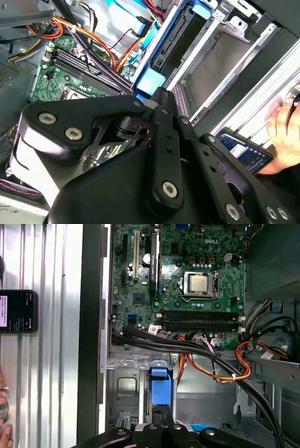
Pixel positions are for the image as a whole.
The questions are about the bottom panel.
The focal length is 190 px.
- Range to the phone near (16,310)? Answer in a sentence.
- It's about 0.344 metres away.
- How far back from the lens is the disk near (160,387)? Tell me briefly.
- Looks like 0.205 metres.
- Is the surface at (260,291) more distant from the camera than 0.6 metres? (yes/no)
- no
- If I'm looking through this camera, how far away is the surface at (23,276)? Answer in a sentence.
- I'd estimate 0.360 metres.
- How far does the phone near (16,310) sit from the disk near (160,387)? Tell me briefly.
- Roughly 0.308 metres in a straight line.
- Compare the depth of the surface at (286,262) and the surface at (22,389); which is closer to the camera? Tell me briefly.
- The surface at (286,262), it seems.
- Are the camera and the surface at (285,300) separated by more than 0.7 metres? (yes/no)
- no
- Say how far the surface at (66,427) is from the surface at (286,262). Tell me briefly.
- 0.452 metres
